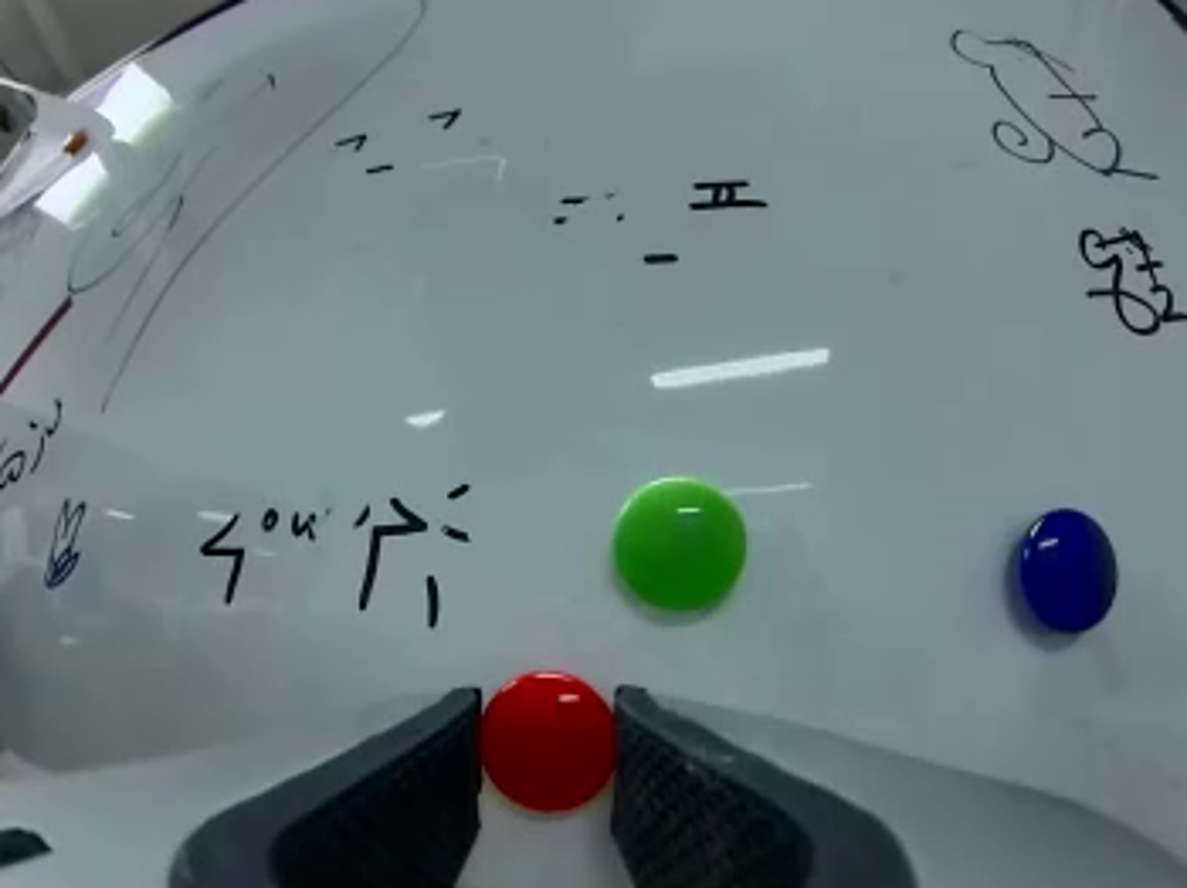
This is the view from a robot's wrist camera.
| the green magnet at <676, 547> width (real) | 29 millimetres |
| camera-to-green magnet at <676, 547> distance | 109 millimetres |
